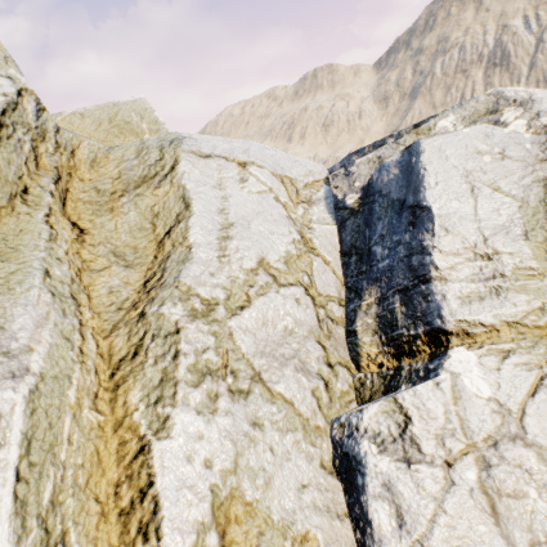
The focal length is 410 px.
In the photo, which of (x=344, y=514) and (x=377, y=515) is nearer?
(x=377, y=515)

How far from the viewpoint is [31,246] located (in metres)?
4.51

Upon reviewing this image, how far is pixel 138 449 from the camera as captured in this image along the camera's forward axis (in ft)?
12.3

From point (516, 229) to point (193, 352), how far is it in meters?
4.08

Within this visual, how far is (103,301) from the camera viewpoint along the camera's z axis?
483cm

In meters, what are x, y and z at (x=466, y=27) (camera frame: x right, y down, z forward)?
(34.49, -44.06, 69.42)

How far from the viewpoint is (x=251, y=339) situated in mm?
4942

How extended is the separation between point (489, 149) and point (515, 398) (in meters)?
3.36

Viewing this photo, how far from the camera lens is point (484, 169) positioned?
5474mm

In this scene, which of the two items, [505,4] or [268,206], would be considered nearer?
[268,206]

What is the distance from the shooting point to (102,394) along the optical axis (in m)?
4.06

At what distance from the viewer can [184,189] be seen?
19.3 ft

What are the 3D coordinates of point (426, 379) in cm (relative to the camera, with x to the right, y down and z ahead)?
(162, 109, 450)

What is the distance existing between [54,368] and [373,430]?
119 inches

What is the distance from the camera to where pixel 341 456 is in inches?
178

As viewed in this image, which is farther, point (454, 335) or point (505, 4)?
point (505, 4)

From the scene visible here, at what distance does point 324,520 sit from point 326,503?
0.48 ft

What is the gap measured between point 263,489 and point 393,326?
2.49 m

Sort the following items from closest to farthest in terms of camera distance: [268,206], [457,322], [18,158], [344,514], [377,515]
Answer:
[377,515] < [344,514] < [457,322] < [18,158] < [268,206]

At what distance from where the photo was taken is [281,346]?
16.9ft

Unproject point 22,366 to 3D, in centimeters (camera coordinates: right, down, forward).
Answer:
(-199, 72, 336)

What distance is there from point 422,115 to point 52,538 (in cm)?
7227

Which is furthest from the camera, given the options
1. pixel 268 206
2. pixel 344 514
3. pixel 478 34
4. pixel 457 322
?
pixel 478 34
